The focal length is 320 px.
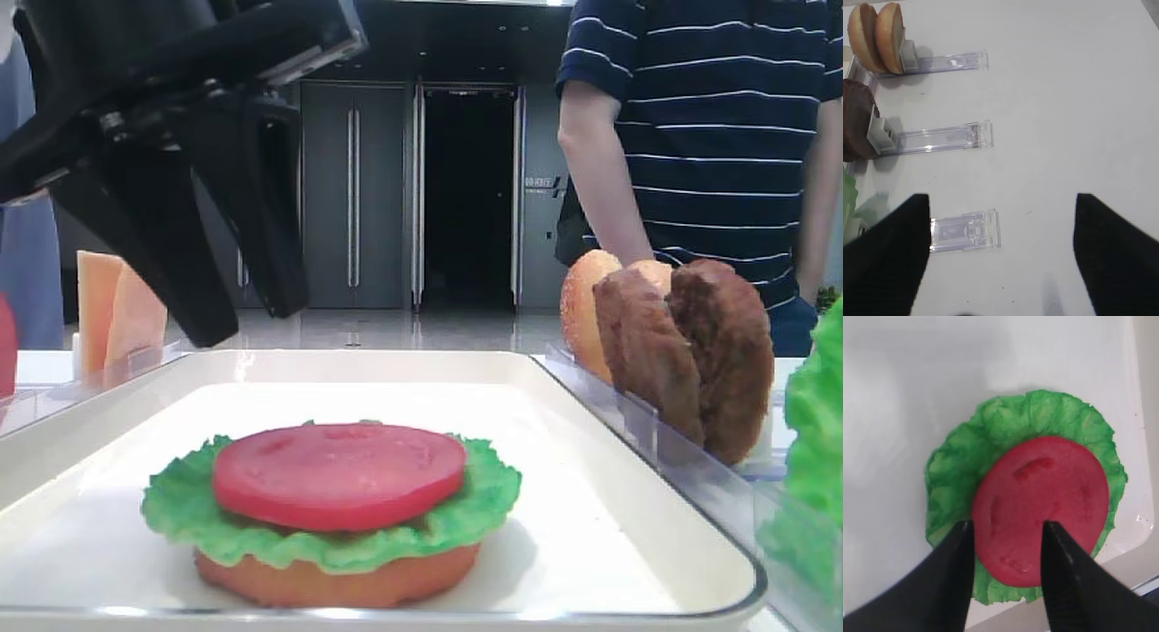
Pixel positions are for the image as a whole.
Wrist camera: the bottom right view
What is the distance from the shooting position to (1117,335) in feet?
0.618

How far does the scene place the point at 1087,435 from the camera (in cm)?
17.7

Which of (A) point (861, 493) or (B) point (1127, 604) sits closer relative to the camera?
(B) point (1127, 604)

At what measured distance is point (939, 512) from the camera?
6.28 inches

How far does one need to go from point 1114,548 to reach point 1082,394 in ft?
0.371

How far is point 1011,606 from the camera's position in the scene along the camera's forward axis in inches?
8.44

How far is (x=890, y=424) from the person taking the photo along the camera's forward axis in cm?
16.3

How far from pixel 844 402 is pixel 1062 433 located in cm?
10.9

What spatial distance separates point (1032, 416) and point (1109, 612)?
113 mm

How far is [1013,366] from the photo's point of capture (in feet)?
0.571

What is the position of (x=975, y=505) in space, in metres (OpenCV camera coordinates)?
(-0.013, 0.016, 0.162)

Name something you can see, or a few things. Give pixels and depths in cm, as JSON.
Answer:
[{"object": "tomato slice", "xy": [1048, 493], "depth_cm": 16.4}]

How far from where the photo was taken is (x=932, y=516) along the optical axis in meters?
0.158

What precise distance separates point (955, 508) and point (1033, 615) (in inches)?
3.85

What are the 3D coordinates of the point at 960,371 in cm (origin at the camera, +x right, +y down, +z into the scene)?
(-2.1, -5.4, 16.6)

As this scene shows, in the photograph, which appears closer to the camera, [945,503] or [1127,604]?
[1127,604]

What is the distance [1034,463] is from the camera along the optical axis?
0.160m
